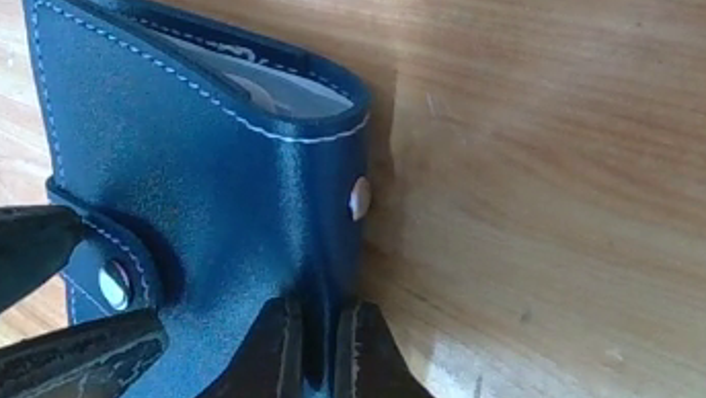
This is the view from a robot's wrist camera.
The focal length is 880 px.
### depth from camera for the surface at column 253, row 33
Approx. 144 mm.

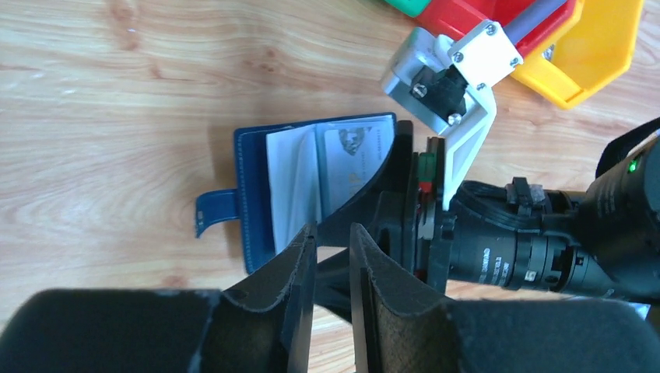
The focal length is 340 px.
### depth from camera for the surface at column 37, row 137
Approx. 188 mm.

